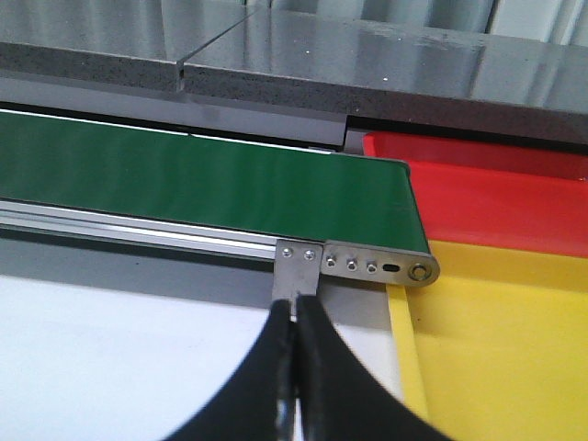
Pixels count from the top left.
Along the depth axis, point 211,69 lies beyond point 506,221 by 8.3 cm.
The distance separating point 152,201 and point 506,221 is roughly 37.6 cm.
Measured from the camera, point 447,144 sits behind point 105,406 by 33.0 cm.
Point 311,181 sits 39.2 cm from the camera.
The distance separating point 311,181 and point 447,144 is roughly 29.0 cm.
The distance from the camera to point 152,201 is 34.0 cm.
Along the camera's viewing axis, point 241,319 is 34.2 cm out.
